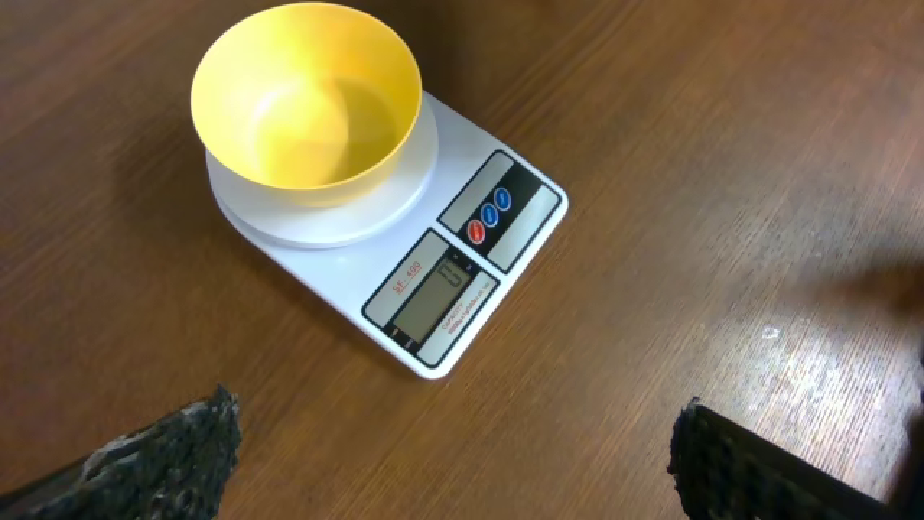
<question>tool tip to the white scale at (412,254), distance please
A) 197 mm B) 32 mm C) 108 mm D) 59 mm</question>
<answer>A)</answer>
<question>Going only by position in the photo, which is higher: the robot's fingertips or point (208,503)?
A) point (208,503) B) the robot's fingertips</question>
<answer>B)</answer>
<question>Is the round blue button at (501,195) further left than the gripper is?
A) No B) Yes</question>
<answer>A)</answer>
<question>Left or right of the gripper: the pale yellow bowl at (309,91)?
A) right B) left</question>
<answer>B)</answer>
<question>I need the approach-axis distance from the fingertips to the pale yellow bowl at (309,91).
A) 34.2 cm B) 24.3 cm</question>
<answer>B)</answer>
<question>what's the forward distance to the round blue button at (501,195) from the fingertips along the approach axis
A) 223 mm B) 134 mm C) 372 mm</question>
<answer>A)</answer>
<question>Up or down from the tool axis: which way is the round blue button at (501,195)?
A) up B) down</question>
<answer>B)</answer>
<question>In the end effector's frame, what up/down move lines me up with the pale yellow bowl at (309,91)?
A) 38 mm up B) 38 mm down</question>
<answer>A)</answer>
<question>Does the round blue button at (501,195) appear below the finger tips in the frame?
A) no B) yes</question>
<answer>A)</answer>
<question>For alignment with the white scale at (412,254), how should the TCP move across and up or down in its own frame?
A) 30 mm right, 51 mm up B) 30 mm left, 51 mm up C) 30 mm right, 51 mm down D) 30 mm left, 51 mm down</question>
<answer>D)</answer>
